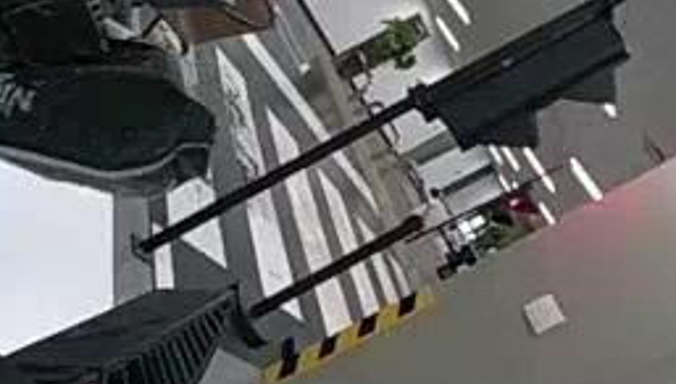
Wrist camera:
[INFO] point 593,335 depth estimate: 7 feet.
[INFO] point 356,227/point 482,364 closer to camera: Point 482,364.
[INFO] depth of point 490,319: 7 feet.
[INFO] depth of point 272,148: 15 feet.
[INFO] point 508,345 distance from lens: 7 feet.
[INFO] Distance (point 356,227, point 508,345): 13 feet.
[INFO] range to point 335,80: 28 feet.
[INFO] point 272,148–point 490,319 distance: 9 feet.
